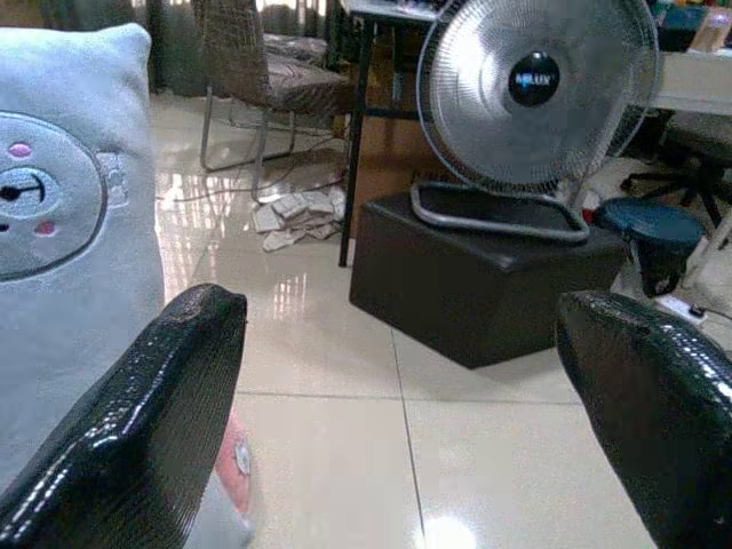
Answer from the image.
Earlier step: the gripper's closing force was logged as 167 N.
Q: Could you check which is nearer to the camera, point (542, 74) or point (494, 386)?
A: point (542, 74)
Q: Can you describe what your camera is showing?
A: I see a room with a shiny tiled floor, a metal fan on a dark ottoman, a chair and desks behind, and a pale plush item with a cartoon face on the left, framed by two black gripper fingers.
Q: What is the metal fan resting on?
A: A dark box-shaped ottoman.
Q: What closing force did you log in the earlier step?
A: 167 N.
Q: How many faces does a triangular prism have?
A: A triangular prism has five faces.
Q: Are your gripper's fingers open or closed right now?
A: My gripper's fingers are open, with a wide gap between them.
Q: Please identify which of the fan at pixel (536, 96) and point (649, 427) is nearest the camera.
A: point (649, 427)
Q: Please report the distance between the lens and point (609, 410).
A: 84 millimeters
